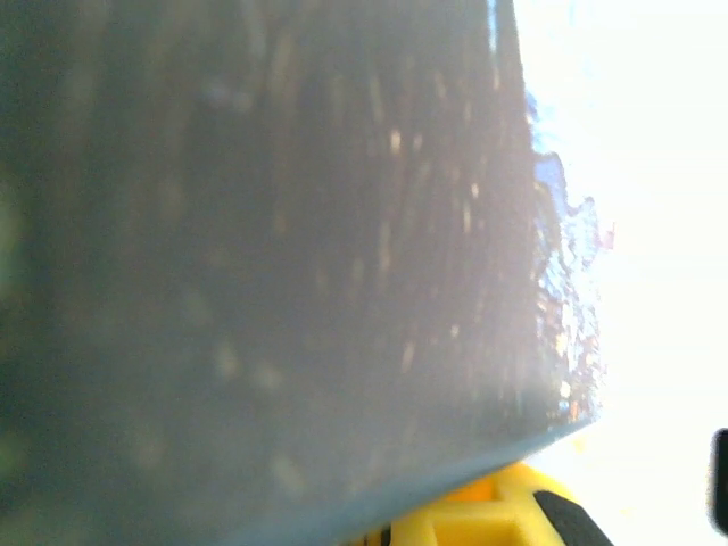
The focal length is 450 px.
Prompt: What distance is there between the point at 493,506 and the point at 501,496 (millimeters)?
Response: 3 mm

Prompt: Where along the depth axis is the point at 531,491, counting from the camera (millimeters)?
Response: 62 mm

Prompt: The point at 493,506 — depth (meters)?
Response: 0.059 m

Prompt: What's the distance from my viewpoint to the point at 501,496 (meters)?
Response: 0.061 m

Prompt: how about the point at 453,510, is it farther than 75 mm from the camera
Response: Nope

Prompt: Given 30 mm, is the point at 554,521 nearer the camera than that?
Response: Nope

